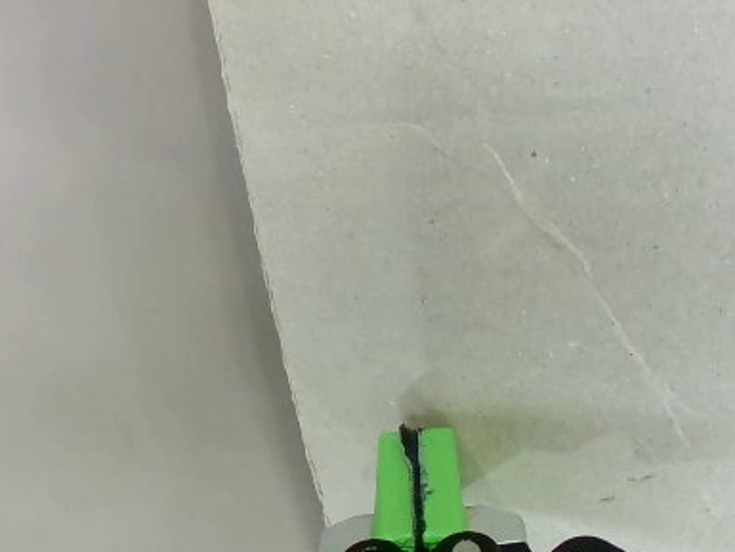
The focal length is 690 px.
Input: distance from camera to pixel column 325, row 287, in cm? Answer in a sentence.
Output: The z-distance from the camera to pixel column 325, row 287 is 15.4cm.
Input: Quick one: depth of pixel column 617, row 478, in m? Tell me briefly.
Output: Measured from the camera, pixel column 617, row 478 is 0.154m away.
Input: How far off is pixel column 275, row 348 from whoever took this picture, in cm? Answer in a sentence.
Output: The camera sees pixel column 275, row 348 at a depth of 21.7cm.
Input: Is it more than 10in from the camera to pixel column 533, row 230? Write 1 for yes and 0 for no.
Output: 0
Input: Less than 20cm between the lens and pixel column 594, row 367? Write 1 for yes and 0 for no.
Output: 1
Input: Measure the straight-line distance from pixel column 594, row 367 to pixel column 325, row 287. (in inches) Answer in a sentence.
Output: Measured point to point, pixel column 594, row 367 and pixel column 325, row 287 are 2.5in apart.
